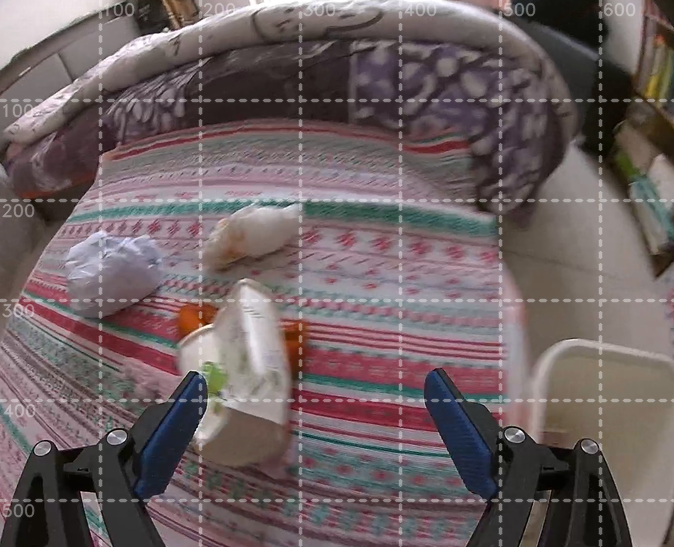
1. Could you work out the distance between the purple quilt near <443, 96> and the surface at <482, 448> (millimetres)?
373
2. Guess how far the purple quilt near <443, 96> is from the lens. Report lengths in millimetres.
307
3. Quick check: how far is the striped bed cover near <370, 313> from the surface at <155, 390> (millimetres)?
164
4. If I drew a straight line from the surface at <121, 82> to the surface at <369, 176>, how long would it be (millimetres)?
674
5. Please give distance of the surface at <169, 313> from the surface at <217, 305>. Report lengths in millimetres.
47
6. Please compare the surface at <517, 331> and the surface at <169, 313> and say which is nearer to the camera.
surface at <517, 331>
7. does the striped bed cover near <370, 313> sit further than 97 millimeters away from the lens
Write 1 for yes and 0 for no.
1
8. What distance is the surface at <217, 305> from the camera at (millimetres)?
219
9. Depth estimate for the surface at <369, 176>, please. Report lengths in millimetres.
286
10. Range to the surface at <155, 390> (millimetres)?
171
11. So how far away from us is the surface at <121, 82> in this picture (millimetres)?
461
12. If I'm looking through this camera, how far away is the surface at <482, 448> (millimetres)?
65
